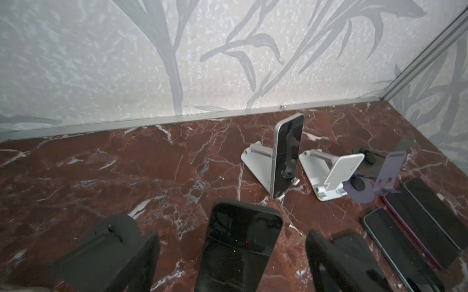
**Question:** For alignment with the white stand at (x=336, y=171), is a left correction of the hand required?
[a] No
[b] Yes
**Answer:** [a] No

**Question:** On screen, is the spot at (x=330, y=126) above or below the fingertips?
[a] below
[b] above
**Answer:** [b] above

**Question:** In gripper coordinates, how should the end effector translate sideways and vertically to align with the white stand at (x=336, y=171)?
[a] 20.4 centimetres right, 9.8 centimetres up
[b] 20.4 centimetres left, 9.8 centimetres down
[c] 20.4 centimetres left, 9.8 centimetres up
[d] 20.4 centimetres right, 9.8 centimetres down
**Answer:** [d] 20.4 centimetres right, 9.8 centimetres down

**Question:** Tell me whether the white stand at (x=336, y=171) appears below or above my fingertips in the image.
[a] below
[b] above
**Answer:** [b] above

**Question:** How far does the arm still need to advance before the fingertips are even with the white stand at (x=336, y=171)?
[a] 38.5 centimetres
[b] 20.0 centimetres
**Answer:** [b] 20.0 centimetres

